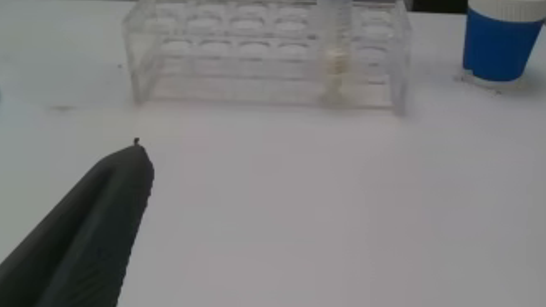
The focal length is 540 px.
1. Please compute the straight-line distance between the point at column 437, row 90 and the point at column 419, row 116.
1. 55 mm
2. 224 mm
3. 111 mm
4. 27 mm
1.
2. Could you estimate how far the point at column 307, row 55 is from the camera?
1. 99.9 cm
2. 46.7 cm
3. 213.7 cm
2.
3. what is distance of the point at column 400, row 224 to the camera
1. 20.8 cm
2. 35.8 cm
2.
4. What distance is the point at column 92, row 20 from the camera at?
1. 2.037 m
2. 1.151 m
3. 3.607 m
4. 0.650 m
4.
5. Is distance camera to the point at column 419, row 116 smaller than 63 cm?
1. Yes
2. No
1.
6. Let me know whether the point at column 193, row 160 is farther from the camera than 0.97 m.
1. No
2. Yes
1.
